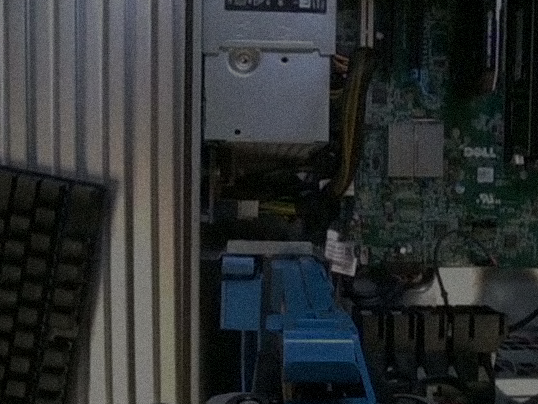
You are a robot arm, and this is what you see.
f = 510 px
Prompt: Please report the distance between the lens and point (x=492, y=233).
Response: 40.7 cm.

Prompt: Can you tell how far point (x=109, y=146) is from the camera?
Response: 42.5 cm.

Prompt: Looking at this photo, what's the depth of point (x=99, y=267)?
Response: 42.5 cm.

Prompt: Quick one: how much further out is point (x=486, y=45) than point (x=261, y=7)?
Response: 8.2 cm.

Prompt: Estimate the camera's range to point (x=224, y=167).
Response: 29.3 cm.

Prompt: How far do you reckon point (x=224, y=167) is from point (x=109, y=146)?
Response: 17.2 cm.

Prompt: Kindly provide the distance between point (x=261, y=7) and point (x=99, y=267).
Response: 26.7 cm.

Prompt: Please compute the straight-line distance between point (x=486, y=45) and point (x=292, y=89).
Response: 16.1 cm.

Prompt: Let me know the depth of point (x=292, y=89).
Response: 25.6 cm.

